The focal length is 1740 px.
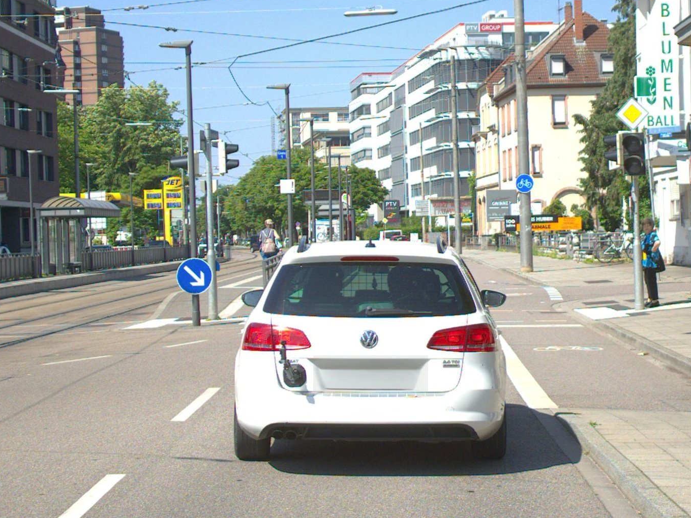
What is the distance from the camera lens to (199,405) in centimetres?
1521

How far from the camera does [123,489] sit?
406 inches

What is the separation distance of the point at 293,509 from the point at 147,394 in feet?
22.4

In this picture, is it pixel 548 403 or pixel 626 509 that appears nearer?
pixel 626 509

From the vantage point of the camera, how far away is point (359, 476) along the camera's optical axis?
10.7 metres

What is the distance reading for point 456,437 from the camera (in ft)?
32.8

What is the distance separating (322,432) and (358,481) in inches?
26.1

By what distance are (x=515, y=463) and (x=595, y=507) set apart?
4.44ft

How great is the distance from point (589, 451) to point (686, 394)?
4.46m

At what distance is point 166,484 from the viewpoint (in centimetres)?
1055

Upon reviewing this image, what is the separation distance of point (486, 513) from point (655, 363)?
34.6ft

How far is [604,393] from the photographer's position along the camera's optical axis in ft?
53.5

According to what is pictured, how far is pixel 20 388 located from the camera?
17.5 metres

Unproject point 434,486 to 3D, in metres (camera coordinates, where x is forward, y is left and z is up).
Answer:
(10.42, -0.53, -1.35)

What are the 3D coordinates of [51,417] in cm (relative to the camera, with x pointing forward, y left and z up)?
(1479, 248, -133)

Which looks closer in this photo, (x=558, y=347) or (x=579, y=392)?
(x=579, y=392)

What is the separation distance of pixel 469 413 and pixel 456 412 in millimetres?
78

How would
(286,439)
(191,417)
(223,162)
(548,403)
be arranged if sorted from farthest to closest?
(223,162)
(548,403)
(191,417)
(286,439)

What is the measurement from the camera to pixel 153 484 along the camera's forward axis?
1060cm

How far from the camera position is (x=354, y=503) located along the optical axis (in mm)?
9745

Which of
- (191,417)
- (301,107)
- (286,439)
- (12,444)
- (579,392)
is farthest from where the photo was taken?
(301,107)

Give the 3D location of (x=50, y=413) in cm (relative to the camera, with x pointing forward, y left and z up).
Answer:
(1491, 251, -131)

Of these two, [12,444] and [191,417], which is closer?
[12,444]
